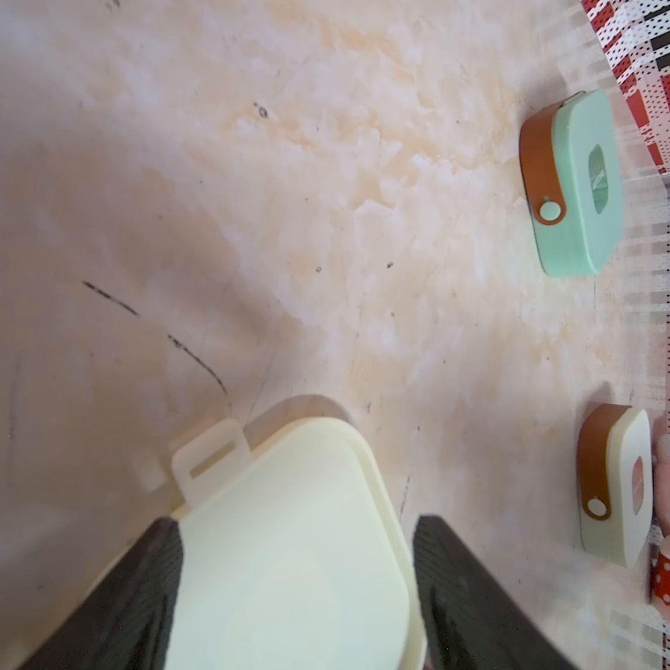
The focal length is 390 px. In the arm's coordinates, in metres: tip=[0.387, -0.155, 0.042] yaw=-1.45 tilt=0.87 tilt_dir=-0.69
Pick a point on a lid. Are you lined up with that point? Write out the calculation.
Lid: pixel (296, 593)
Spot straight below the gripper: (236, 505)
Offset right in the picture ≈ 0.023 m
Offset up in the picture ≈ -0.031 m
Picture right, in the arm's axes = (cos(yaw), sin(yaw)) = (cos(-1.45), sin(-1.45)) = (0.121, -0.993)
Picture up, in the arm's axes = (-sin(yaw), cos(yaw)) = (0.993, 0.121)
Move = offset right × picture right + offset up × picture up = 0.023 × (0.121, -0.993) + (-0.031) × (0.993, 0.121) = (-0.028, -0.027) m
Goal = tip + move = (0.387, -0.155) + (-0.028, -0.027) = (0.359, -0.182) m
Length of the move = √((-0.028)² + (-0.027)²) = 0.039 m
Lined up (within 0.02 m)? 0.039 ≥ 0.02, so no
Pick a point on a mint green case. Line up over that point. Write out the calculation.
Mint green case: pixel (576, 244)
Spot straight below the gripper: (236, 505)
Offset right in the picture ≈ 0.229 m
Offset up in the picture ≈ 0.105 m
Picture right, in the arm's axes = (cos(yaw), sin(yaw)) = (cos(-1.45), sin(-1.45)) = (0.121, -0.993)
Picture up, in the arm's axes = (-sin(yaw), cos(yaw)) = (0.993, 0.121)
Move = offset right × picture right + offset up × picture up = 0.229 × (0.121, -0.993) + 0.105 × (0.993, 0.121) = (0.132, -0.215) m
Goal = tip + move = (0.387, -0.155) + (0.132, -0.215) = (0.519, -0.370) m
Length of the move = √(0.132² + (-0.215)²) = 0.252 m
Lined up to begin with (within 0.02 m)? 0.252 ≥ 0.02, so no
